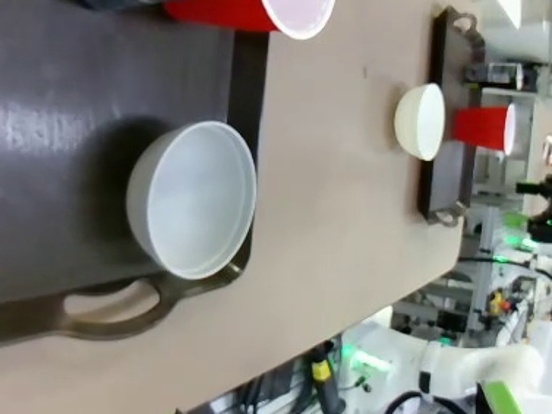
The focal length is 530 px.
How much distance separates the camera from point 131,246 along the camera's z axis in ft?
1.281

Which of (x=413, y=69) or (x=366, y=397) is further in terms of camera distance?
(x=366, y=397)

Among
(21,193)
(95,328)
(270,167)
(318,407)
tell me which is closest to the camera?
(21,193)

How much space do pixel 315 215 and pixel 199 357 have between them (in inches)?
8.89

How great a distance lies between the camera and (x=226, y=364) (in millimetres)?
515

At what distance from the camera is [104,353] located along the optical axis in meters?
0.382

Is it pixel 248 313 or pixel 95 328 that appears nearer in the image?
pixel 95 328

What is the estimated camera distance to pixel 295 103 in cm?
54.8

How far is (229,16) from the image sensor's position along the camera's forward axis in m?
0.350

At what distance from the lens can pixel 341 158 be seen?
0.649 meters

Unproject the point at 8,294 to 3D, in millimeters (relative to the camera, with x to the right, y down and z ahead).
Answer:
(-171, 56, 307)

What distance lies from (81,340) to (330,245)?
38.7 centimetres

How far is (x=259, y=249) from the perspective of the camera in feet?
1.754

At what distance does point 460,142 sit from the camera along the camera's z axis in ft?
3.536

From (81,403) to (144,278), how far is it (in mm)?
109

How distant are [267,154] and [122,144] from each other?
182 mm

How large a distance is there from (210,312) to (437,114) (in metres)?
0.500

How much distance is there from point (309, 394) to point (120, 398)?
0.635m

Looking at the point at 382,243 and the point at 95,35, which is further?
the point at 382,243

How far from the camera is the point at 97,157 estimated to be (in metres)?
0.352

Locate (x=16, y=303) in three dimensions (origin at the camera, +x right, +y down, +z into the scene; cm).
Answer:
(-16.8, 6.2, 31.3)

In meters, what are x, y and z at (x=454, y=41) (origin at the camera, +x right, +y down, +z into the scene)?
(0.340, -0.319, 0.946)

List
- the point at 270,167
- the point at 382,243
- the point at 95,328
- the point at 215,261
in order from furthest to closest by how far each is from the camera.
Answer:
1. the point at 382,243
2. the point at 270,167
3. the point at 215,261
4. the point at 95,328
